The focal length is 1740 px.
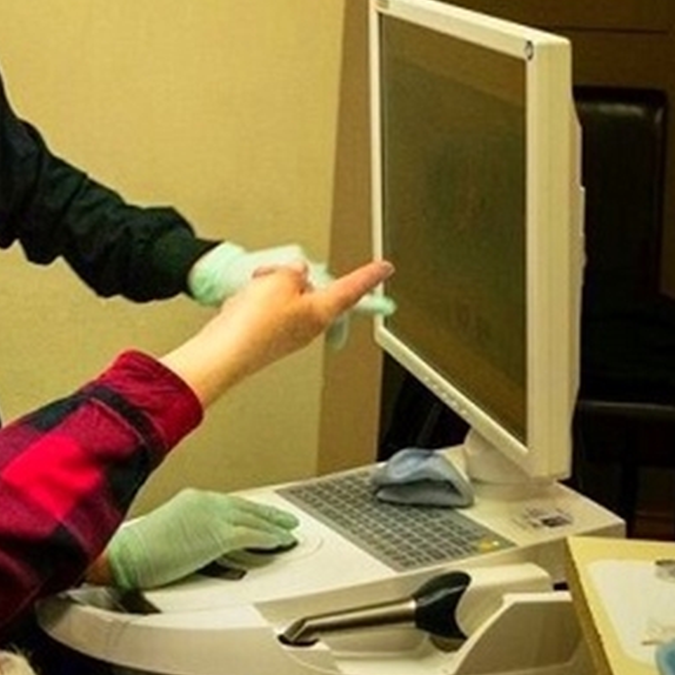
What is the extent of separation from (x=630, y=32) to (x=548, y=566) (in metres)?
2.40

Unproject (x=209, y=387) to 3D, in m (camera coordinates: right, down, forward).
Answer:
(-0.10, 0.04, 1.40)

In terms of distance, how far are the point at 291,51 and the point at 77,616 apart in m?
1.17

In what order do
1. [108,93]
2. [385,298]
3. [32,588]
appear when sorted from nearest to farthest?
[32,588], [385,298], [108,93]

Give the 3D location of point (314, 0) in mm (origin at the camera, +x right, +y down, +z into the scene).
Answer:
(-33, -475, 2446)

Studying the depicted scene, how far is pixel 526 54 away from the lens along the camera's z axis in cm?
141

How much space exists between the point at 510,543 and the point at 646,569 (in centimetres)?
22

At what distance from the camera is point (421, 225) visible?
173 centimetres

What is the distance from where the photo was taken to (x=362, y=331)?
2580 millimetres

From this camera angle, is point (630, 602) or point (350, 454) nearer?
point (630, 602)

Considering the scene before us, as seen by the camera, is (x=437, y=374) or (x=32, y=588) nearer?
(x=32, y=588)

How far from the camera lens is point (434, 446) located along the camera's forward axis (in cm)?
257

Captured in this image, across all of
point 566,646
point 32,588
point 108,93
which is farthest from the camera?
point 108,93

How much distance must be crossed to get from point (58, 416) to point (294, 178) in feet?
4.08

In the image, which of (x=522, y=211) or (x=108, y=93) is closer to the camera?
(x=522, y=211)

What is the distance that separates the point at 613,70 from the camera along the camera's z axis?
151 inches

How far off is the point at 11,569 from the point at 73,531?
0.06 metres

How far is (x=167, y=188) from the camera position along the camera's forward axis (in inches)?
99.3

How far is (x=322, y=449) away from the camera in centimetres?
259

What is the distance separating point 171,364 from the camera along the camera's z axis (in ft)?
4.54

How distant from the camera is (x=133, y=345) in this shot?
2.56 m

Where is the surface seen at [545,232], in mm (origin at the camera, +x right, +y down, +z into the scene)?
(170, -87, 1446)

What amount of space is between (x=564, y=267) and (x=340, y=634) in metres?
0.37
